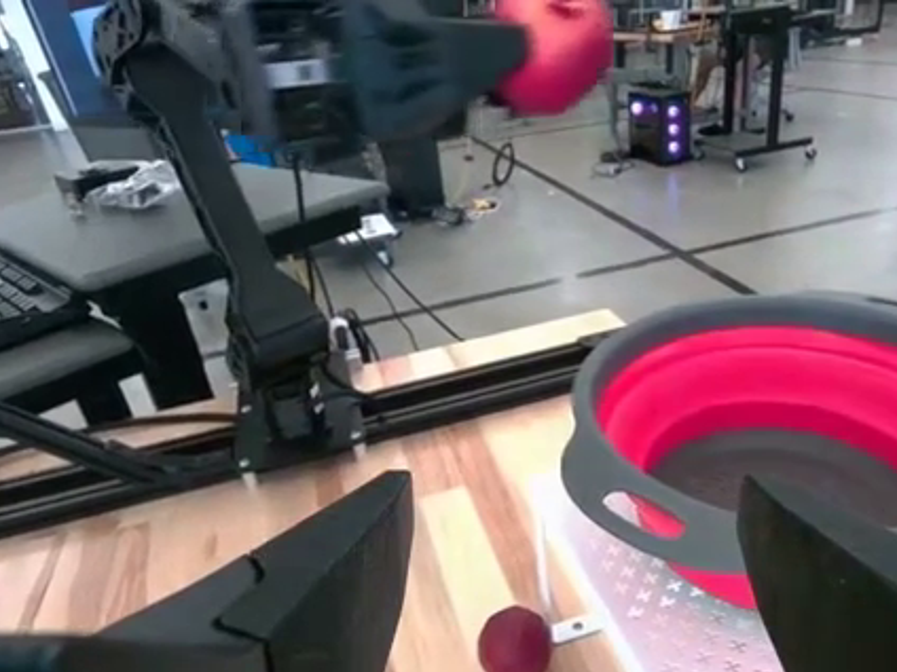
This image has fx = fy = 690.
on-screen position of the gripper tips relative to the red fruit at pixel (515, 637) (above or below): above
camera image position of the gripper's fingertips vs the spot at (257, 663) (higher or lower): higher
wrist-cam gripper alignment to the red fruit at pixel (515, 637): left 9 millimeters; down 243 millimeters
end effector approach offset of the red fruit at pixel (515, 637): 246 millimeters
